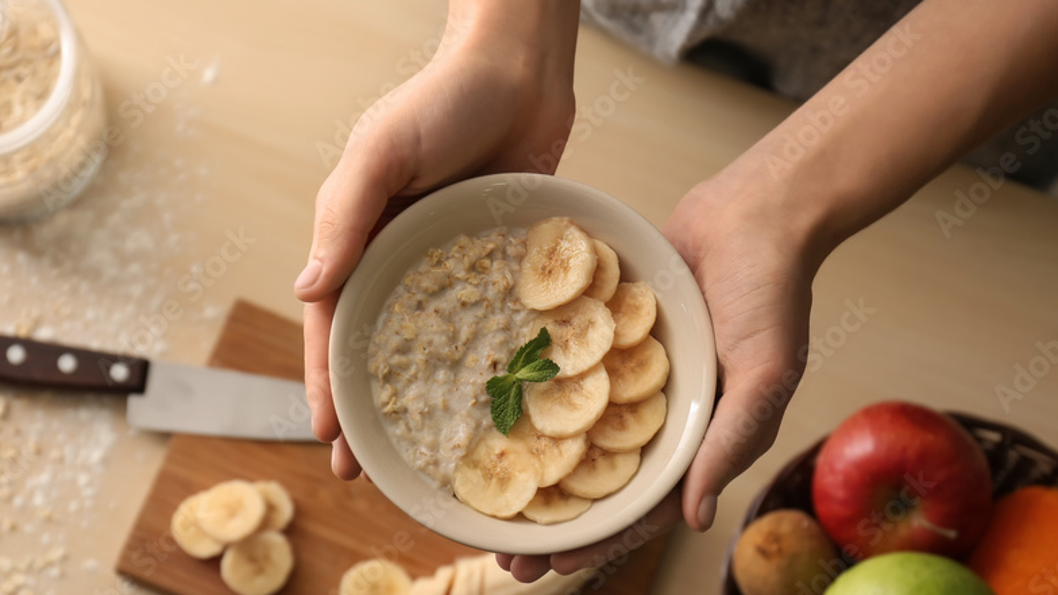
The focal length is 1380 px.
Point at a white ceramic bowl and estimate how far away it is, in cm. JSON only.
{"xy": [522, 213], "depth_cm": 55.2}
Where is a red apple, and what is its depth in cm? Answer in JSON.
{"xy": [902, 483], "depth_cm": 60.4}
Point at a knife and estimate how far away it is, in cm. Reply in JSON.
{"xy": [124, 375], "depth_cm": 65.4}
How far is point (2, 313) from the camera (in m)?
0.673
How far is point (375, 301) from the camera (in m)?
0.543
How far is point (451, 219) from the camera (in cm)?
54.6
